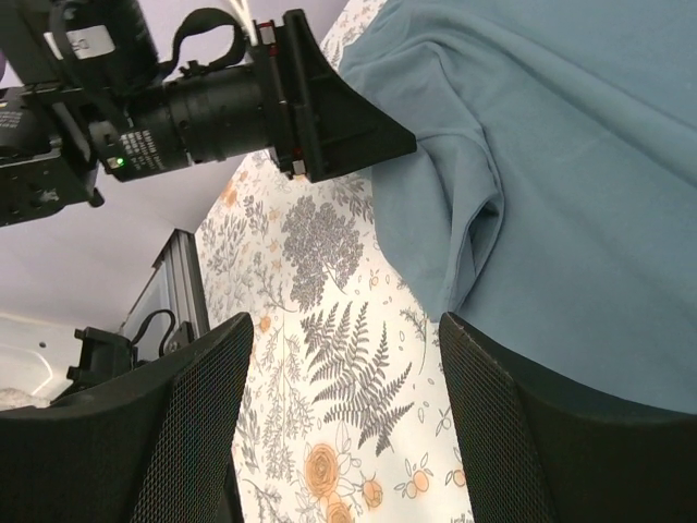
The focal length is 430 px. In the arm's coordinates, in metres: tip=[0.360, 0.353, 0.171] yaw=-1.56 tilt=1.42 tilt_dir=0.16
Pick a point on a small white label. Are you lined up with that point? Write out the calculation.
Small white label: pixel (90, 43)
Where the gripper would land if it went straight down: (533, 387)
Offset right in the picture ≈ -0.090 m
Offset up in the picture ≈ 0.149 m
Picture right, in the arm's axes = (cos(yaw), sin(yaw)) = (cos(-1.56), sin(-1.56)) = (0.011, -1.000)
Picture up, in the arm's axes = (-sin(yaw), cos(yaw)) = (1.000, 0.011)
Move = offset right × picture right + offset up × picture up = -0.090 × (0.011, -1.000) + 0.149 × (1.000, 0.011) = (0.148, 0.092) m
Target = tip + move = (0.360, 0.353) + (0.148, 0.092) = (0.508, 0.445) m
Distance to move = √(0.148² + 0.092²) = 0.174 m
Lined up (within 0.02 m)? 0.174 ≥ 0.02, so no
